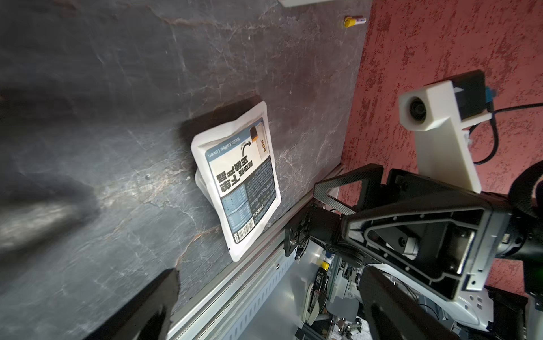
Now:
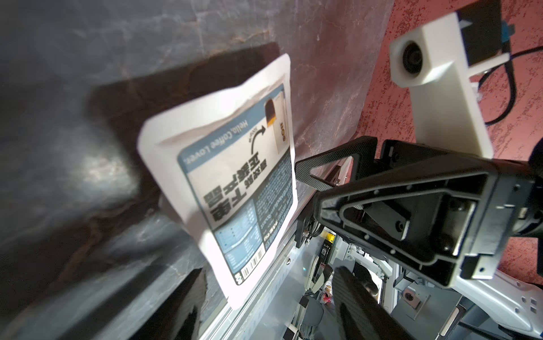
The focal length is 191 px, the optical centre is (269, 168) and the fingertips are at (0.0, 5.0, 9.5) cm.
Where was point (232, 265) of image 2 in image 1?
[232, 226]
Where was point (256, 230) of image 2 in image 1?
[247, 206]
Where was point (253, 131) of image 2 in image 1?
[243, 143]
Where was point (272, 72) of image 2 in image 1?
[255, 111]
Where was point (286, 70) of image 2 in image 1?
[264, 109]
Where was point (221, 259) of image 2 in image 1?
[225, 218]
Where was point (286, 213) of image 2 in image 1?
[270, 202]
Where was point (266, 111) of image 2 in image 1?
[251, 133]
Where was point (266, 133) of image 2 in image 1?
[251, 145]
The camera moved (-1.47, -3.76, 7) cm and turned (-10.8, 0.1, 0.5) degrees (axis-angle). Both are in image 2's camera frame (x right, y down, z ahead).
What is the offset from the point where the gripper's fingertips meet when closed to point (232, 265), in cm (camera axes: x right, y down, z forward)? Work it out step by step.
Same point in image 1: (232, 226)
Lens distortion: small
With the camera's turn undone = (232, 226) rotated by (10.8, -0.1, -0.5) degrees = (233, 189)
Disparity in y = 189 - 265 = -76 px
Pixels from centre = 189 - 168 = 21 px
Depth = (focal length · move down - pixels from centre · move ahead) / disparity = (191 · (-3.76) - 21 · 7) / (-76) = (-718.16 - 147) / (-76) = -865.16 / (-76) = 11.4 cm
Right of the camera ≈ -2.2 cm
Down from the camera ≈ 5.4 cm
Offset = (right, down, depth) - fingertips = (-2.2, 5.4, 11.4) - (0.0, 5.0, 9.5) = (-2.2, 0.4, 1.9) cm
Between the fingers? maybe
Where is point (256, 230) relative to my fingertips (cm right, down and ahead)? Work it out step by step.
Same point in image 1: (247, 206)
Lens distortion: small
With the camera's turn undone = (247, 206) rotated by (10.8, -0.1, -0.5) degrees = (247, 170)
Disparity in y = 170 - 230 = -60 px
Pixels from centre = 170 - 168 = 2 px
Depth = (focal length · move down - pixels from centre · move ahead) / disparity = (191 · (-3.76) - 2 · 7) / (-60) = (-718.16 - 14) / (-60) = -732.16 / (-60) = 12.2 cm
Right of the camera ≈ -0.8 cm
Down from the camera ≈ 3.7 cm
Offset = (right, down, depth) - fingertips = (-0.8, 3.7, 12.2) - (0.0, 5.0, 9.5) = (-0.8, -1.3, 2.7) cm
Between the fingers? no
